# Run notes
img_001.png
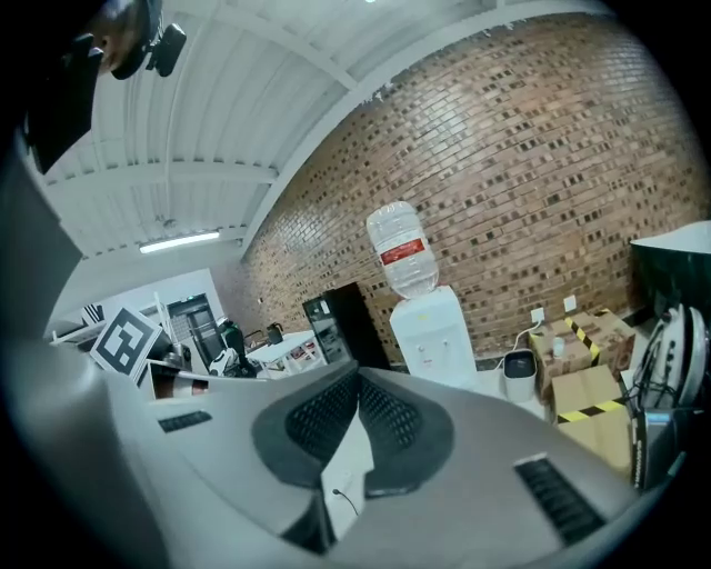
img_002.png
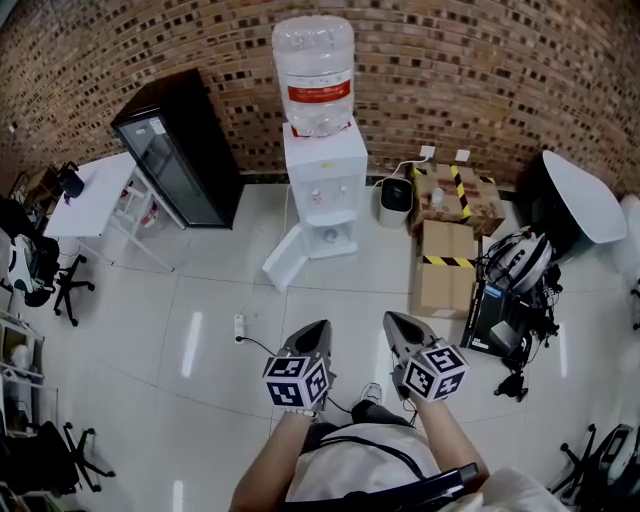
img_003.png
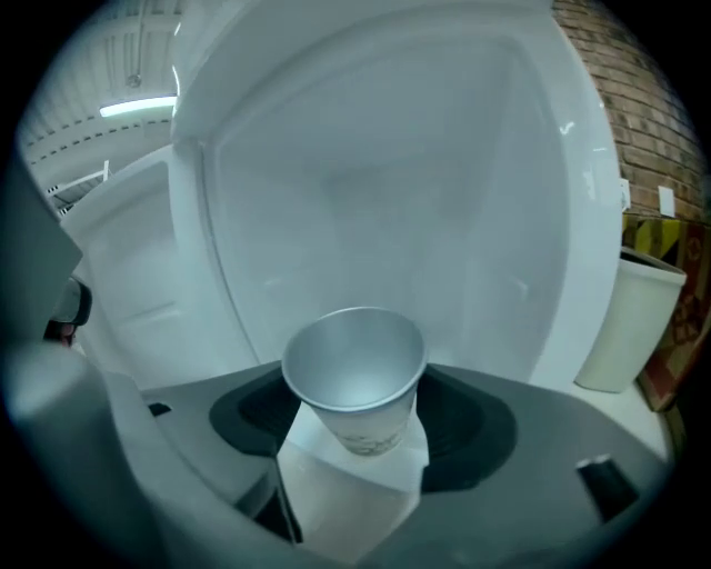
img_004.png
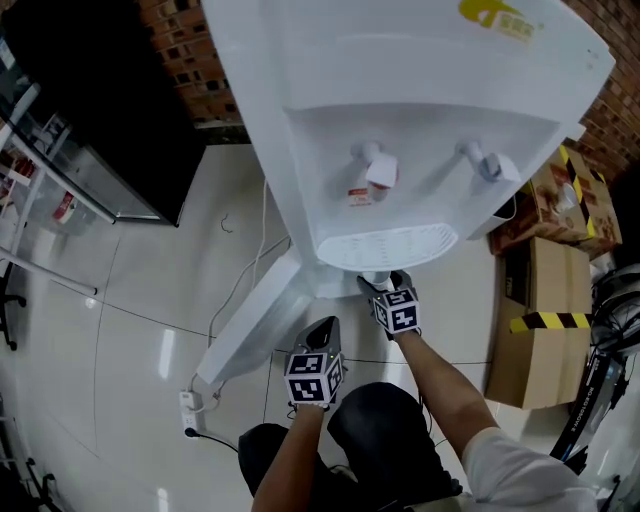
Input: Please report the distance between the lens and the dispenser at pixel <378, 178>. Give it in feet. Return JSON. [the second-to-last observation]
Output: {"value_ft": 0.6}
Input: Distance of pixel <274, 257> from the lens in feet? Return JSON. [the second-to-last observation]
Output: {"value_ft": 0.7}
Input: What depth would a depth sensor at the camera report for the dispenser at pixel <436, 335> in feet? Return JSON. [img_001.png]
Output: {"value_ft": 2.0}
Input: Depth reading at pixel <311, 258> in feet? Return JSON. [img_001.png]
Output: {"value_ft": 5.8}
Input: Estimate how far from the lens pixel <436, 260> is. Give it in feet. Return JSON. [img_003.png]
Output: {"value_ft": 0.7}
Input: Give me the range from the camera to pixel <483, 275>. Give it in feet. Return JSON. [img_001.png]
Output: {"value_ft": 3.0}
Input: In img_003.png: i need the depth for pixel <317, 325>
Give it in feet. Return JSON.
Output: {"value_ft": 0.3}
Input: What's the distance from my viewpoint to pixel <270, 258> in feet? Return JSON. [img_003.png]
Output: {"value_ft": 0.7}
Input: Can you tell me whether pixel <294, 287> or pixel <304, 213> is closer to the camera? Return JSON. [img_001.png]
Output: {"value": "pixel <304, 213>"}
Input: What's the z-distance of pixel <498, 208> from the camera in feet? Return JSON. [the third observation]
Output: {"value_ft": 0.6}
